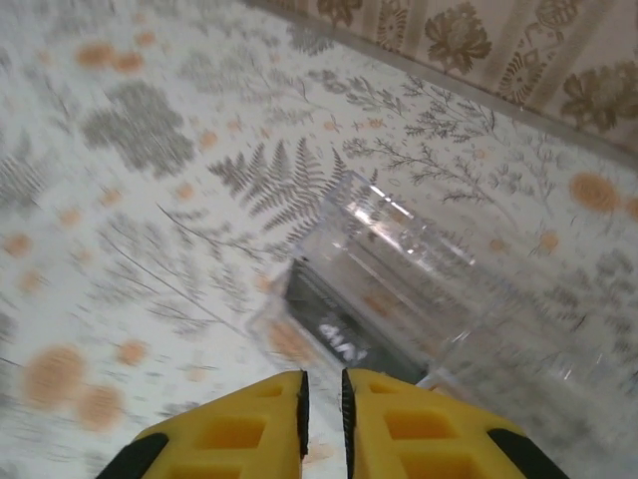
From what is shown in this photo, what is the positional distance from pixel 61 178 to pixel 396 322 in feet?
1.028

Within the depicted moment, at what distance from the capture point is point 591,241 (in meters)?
0.303

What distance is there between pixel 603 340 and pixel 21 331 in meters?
0.413

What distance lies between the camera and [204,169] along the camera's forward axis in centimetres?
33.9

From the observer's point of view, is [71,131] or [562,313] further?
[71,131]

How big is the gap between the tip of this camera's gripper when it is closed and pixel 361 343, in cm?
12.0

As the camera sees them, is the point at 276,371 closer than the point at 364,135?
Yes

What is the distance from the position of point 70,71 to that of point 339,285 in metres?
0.383

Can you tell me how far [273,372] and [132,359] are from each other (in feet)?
0.325

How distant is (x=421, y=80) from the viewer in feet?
1.263

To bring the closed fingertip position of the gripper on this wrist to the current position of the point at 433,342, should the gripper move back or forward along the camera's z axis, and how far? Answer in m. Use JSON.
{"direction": "forward", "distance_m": 0.104}

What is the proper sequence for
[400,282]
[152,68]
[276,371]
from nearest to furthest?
[276,371] → [400,282] → [152,68]

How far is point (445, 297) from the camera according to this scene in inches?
10.30

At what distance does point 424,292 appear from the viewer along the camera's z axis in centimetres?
27.7

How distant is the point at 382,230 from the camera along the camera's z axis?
12.19 inches

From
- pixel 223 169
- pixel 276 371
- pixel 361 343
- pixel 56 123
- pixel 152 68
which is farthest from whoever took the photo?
pixel 152 68

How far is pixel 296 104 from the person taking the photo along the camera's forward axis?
14.65 inches

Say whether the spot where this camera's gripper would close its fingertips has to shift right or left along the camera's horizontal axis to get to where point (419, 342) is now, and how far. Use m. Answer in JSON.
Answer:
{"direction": "right", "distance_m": 0.048}

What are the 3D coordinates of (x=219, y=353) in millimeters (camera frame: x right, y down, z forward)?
(-71, 79, 268)

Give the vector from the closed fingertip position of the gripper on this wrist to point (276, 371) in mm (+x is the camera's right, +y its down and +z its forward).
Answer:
(-32, 54, 169)

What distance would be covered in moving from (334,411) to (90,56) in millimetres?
425

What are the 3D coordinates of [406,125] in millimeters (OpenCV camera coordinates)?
(78, -105, 359)

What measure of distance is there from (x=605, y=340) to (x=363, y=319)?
0.192m

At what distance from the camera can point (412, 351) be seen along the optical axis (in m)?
0.192

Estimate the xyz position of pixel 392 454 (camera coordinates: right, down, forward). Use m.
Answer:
(0.010, 0.032, 0.057)

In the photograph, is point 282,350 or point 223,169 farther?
point 223,169

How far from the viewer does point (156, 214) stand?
319 millimetres
